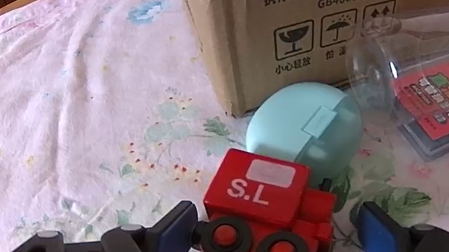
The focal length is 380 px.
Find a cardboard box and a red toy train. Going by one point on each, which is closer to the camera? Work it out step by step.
Cardboard box: pixel (335, 21), depth ≈ 17.9 cm
Red toy train: pixel (263, 210), depth ≈ 13.5 cm
Depths: 13.5 < 17.9
Closer to the camera: red toy train
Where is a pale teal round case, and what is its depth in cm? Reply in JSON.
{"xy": [304, 128], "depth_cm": 17.0}
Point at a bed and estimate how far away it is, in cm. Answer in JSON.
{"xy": [79, 108], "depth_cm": 21.3}
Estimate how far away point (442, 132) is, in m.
0.182
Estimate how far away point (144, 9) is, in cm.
28.6
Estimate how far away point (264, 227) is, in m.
0.132
